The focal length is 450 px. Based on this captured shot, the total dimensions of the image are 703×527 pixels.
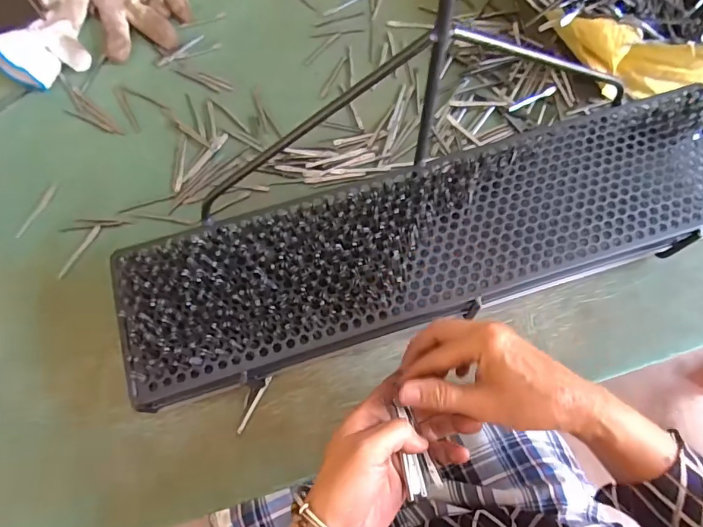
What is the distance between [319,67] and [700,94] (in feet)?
1.360

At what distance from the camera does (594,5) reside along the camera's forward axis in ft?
1.578

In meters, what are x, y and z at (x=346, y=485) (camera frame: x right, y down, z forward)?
(-0.003, 0.143, 0.284)

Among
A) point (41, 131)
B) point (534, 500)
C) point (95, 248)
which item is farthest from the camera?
point (41, 131)

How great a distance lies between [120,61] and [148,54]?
1.33 inches

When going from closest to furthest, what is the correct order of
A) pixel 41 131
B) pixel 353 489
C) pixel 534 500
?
pixel 353 489 → pixel 534 500 → pixel 41 131

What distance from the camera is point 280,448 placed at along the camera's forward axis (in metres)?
0.423

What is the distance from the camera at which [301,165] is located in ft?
1.712

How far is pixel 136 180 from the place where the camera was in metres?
0.530

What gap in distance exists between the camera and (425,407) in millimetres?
311

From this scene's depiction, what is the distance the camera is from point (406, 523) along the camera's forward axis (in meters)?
0.425

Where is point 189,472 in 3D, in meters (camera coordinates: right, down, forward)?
(-0.150, 0.195, 0.422)

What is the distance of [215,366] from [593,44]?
1.672ft

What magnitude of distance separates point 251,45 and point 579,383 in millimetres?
537

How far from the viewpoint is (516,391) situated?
287mm

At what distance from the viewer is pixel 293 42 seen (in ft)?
1.923

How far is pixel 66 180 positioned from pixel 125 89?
5.19 inches

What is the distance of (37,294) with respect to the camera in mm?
482

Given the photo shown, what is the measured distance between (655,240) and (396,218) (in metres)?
0.242

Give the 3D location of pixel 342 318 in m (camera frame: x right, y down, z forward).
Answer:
(-0.007, 0.049, 0.391)

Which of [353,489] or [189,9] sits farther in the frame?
[189,9]

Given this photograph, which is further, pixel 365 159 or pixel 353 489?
pixel 365 159
